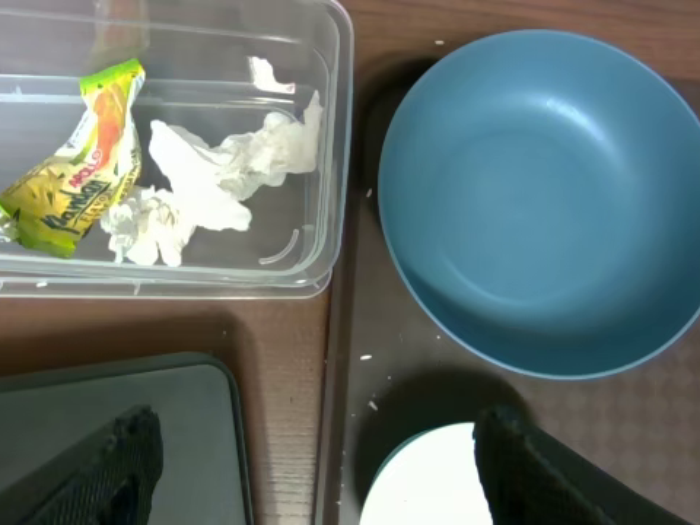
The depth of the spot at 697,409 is 31.3 cm.
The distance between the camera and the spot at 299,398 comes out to 28.9 cm.
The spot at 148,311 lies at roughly 28.6 cm from the camera.
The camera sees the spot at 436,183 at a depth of 31.4 cm.
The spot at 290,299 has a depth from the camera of 29.7 cm.
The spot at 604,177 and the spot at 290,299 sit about 22.1 cm from each other.
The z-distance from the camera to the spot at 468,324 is 28.9 cm.
